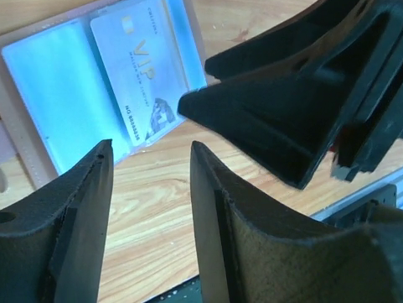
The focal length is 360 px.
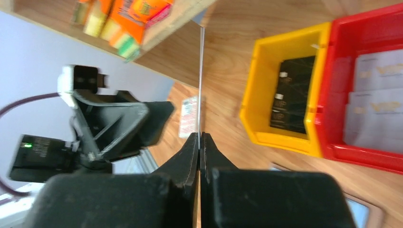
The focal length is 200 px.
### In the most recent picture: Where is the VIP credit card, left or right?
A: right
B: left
A

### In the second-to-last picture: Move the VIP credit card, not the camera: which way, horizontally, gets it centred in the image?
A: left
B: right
B

